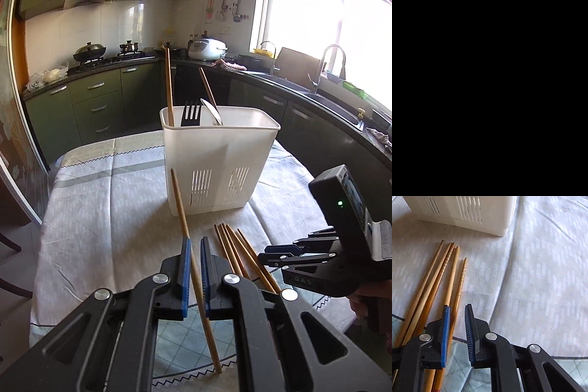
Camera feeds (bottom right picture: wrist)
Estimate depth: point (441, 249). Give it in m.
0.156 m.
Give the depth of point (492, 249) relative to the camera. Give it in m.
0.156 m.
Tell me the distance from the viewpoint to point (457, 309). Give it in m.
0.138 m.
What's the distance from my viewpoint to point (572, 237)? Give it in m.
0.163 m.
